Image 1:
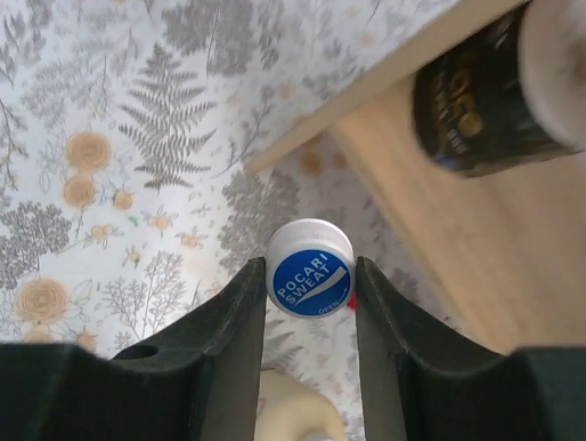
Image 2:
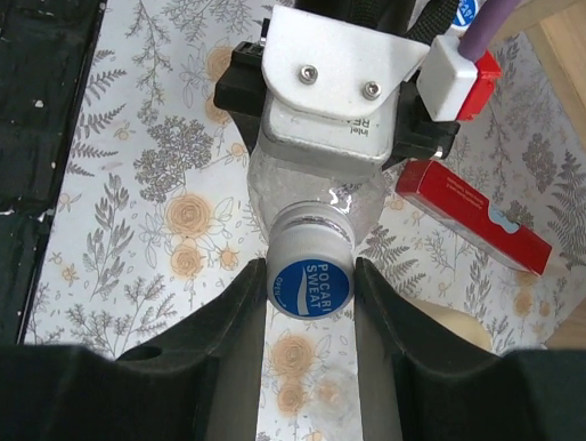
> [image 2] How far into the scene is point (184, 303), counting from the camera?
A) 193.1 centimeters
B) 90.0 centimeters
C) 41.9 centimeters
C) 41.9 centimeters
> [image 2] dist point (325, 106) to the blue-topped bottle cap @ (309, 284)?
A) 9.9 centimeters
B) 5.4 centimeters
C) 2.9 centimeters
B) 5.4 centimeters
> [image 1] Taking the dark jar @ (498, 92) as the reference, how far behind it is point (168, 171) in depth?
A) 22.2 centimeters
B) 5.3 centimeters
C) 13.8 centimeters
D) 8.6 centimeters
A) 22.2 centimeters
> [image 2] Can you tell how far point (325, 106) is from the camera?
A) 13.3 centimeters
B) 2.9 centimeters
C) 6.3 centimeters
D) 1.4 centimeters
A) 13.3 centimeters
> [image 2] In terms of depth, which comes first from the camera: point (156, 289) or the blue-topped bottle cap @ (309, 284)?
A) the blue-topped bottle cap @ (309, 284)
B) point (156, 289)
A) the blue-topped bottle cap @ (309, 284)
